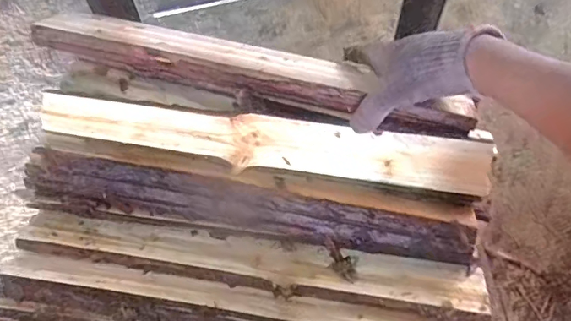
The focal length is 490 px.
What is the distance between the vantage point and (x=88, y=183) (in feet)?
1.79

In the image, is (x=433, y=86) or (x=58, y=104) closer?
(x=433, y=86)

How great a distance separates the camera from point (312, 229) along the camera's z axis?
511 mm

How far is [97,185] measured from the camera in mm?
545

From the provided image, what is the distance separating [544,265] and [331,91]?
3.763ft

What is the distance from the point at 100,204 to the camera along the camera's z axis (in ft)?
1.78

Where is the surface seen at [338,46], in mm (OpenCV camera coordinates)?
(192, -414, 1772)

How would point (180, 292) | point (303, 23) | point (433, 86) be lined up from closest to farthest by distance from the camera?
point (433, 86), point (180, 292), point (303, 23)

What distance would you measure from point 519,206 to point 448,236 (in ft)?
3.48

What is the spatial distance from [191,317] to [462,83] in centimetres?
34.6

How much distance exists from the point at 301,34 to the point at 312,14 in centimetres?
11.6

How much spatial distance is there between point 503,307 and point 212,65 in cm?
111.4

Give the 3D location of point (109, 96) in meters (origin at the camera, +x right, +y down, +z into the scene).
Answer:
(-0.203, -0.074, 0.560)

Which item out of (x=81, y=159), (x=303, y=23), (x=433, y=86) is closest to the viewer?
(x=433, y=86)

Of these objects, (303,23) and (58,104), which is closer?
(58,104)

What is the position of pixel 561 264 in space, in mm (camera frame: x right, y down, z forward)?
(761, 288, 1341)

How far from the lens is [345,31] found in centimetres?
180.9

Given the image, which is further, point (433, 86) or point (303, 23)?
point (303, 23)

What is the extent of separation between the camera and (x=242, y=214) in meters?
0.53

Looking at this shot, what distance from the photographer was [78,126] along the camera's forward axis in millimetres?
561

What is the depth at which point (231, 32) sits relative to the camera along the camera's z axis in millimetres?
1854

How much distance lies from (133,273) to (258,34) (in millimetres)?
1457

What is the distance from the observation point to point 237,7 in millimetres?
1939
